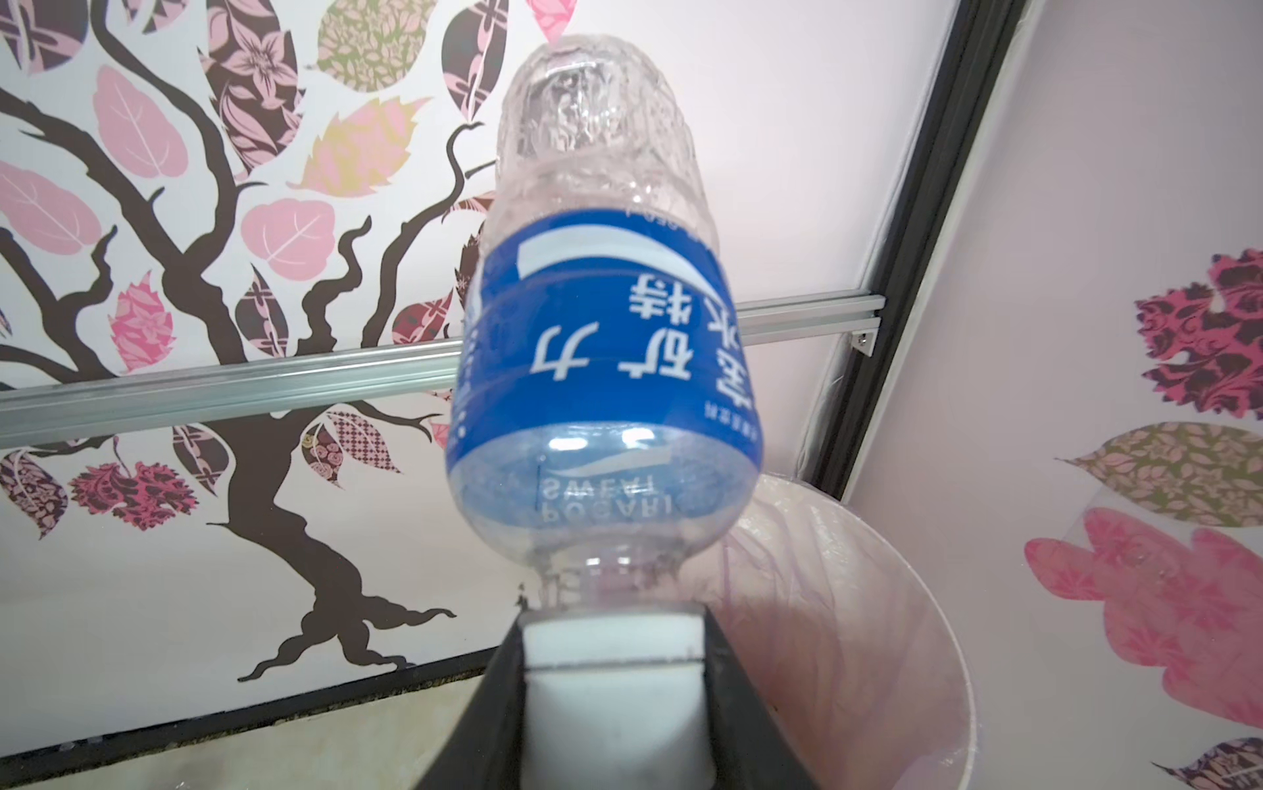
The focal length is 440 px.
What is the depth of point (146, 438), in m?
0.380
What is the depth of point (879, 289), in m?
0.437
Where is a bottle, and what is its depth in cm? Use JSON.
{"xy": [607, 434], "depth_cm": 6.5}
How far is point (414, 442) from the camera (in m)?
0.446
